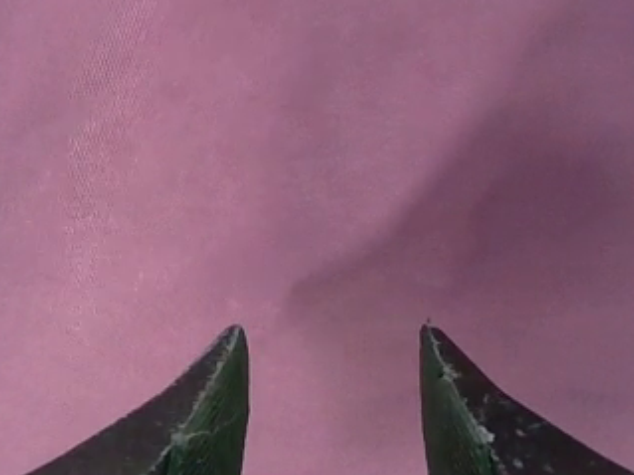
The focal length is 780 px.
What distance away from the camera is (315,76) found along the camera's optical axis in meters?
0.149

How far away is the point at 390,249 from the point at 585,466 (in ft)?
0.290

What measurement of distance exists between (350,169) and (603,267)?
2.14 inches

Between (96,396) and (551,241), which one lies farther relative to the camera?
(96,396)

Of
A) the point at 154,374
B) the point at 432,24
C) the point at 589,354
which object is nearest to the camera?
the point at 432,24

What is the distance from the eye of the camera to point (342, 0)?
14.3 cm

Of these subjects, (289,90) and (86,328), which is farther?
(86,328)

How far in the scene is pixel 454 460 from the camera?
0.101m

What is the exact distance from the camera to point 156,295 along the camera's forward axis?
0.175 meters

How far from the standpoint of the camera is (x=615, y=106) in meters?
0.142

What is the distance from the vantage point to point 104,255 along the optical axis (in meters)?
0.173

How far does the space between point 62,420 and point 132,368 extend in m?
0.026

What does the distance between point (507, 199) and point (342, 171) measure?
0.033 meters

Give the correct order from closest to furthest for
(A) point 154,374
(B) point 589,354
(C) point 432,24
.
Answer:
(C) point 432,24 → (B) point 589,354 → (A) point 154,374

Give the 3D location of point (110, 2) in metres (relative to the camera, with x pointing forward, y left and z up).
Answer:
(0.150, 0.040, 0.046)

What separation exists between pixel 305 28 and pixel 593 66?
54 mm

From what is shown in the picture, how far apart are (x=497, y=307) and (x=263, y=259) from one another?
0.050m

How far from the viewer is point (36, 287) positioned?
0.179 m

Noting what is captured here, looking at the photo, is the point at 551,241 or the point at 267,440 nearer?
the point at 551,241

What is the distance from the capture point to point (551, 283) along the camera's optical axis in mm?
158

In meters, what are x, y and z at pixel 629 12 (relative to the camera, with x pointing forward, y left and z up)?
(0.135, -0.056, 0.040)

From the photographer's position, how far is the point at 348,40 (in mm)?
146

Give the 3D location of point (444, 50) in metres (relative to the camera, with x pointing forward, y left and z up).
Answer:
(0.143, -0.024, 0.035)
